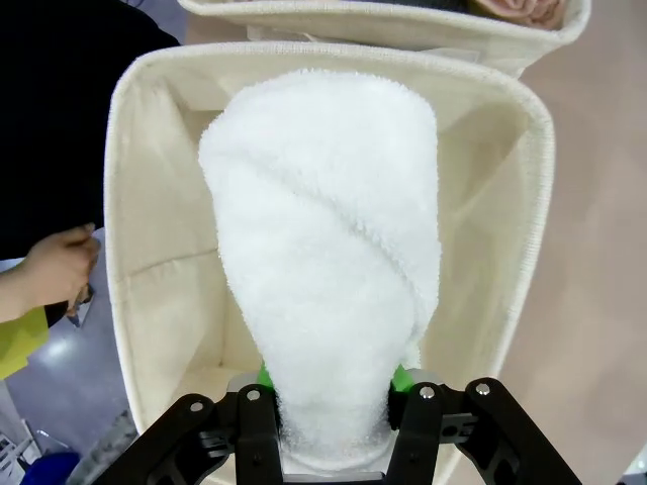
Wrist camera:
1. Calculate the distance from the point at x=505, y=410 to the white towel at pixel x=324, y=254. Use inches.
2.7 in or so.
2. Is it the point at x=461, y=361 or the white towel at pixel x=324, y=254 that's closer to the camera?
The white towel at pixel x=324, y=254 is closest.
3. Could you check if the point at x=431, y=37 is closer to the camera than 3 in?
No
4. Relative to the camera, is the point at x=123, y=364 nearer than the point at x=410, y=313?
No
